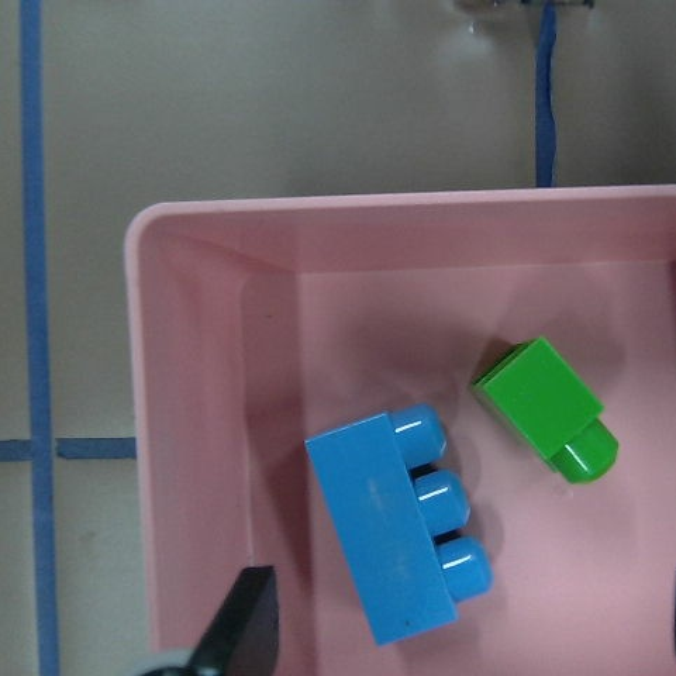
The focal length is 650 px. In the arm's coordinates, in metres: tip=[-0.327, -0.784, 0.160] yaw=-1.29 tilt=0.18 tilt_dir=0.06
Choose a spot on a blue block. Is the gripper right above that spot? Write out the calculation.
Blue block: at (400, 528)
Going straight down, the gripper lands at: (450, 490)
Error right in the picture ≈ -0.022 m
Error up in the picture ≈ -0.015 m
Picture right, in the arm's axes = (cos(yaw), sin(yaw)) = (cos(-1.29), sin(-1.29)) = (0.277, -0.961)
Picture up, in the arm's axes = (-sin(yaw), cos(yaw)) = (0.961, 0.277)
Move = error right * picture right + error up * picture up = -0.022 * (0.277, -0.961) + (-0.015) * (0.961, 0.277) = (-0.021, 0.017) m
Goal = tip + move = (-0.327, -0.784) + (-0.021, 0.017) = (-0.348, -0.767) m
Length of the move = sqrt((-0.021)^2 + 0.017^2) = 0.027 m
Lined up (within 0.02 m)? 0.027 >= 0.02, so no
